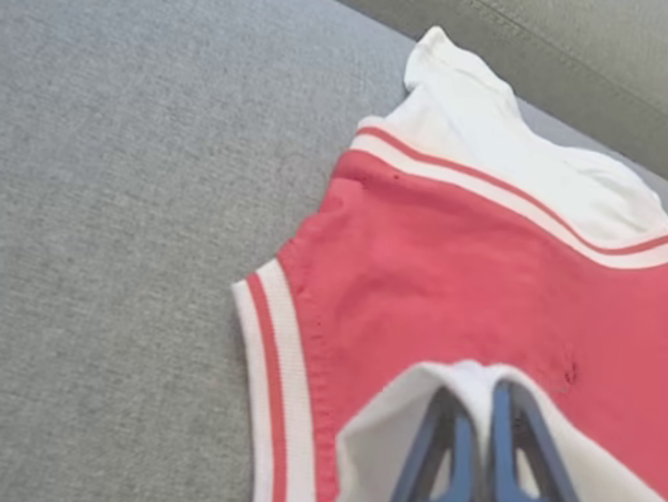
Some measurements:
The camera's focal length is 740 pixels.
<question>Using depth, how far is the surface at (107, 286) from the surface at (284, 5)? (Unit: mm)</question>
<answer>164 millimeters.</answer>
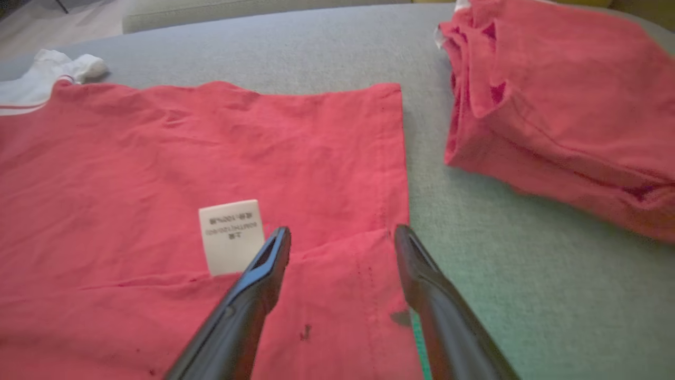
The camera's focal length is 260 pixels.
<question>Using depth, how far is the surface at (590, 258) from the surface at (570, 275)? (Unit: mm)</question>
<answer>16 millimeters.</answer>
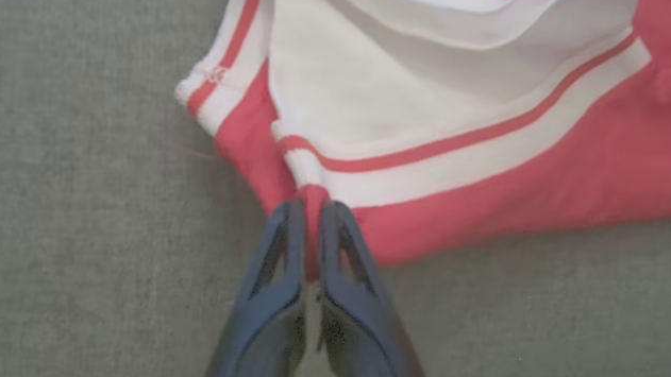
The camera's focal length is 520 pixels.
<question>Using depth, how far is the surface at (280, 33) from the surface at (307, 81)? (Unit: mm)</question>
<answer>15 millimeters.</answer>
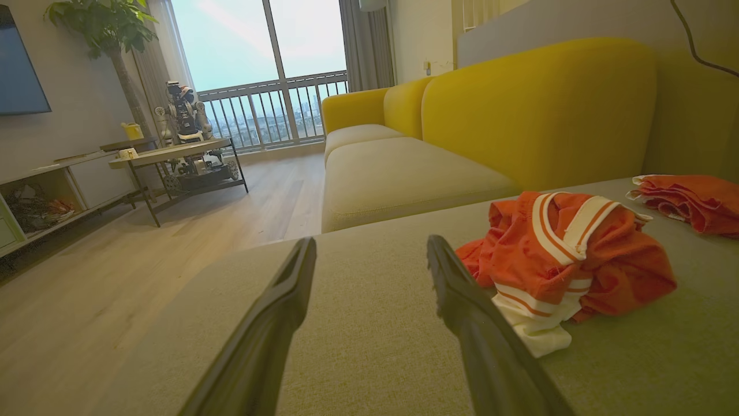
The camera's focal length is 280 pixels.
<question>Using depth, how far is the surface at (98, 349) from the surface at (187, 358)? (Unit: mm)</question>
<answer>915 millimeters.</answer>
